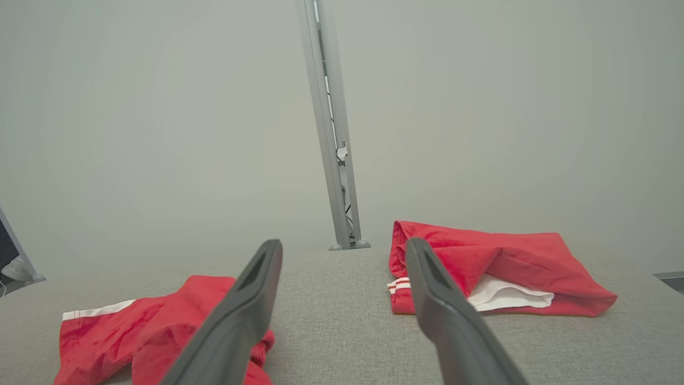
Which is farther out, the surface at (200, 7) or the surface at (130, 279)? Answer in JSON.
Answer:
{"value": "surface at (200, 7)"}
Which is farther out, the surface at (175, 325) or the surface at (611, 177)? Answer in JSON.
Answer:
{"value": "surface at (611, 177)"}
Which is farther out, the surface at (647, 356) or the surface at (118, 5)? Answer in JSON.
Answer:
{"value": "surface at (118, 5)"}
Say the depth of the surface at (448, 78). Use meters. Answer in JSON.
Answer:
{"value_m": 0.685}
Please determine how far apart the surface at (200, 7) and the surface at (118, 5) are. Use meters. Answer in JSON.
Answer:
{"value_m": 0.186}
